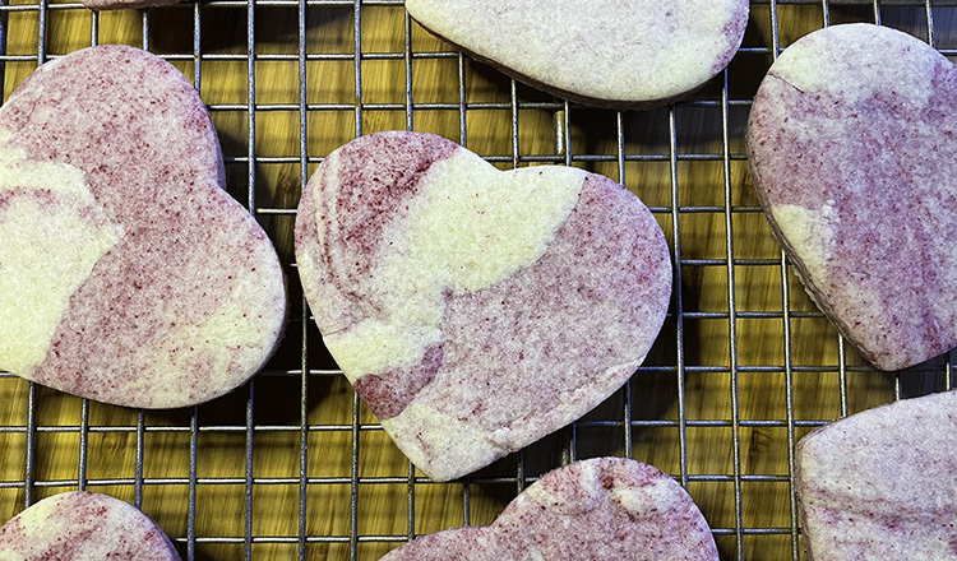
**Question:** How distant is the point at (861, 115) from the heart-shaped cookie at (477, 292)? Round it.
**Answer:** 3 in

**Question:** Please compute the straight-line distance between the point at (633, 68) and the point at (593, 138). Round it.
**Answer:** 1 in

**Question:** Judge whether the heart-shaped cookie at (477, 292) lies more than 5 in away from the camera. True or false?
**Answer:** True

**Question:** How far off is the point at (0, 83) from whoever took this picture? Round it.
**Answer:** 11 in

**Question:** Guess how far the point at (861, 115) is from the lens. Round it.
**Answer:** 10 in

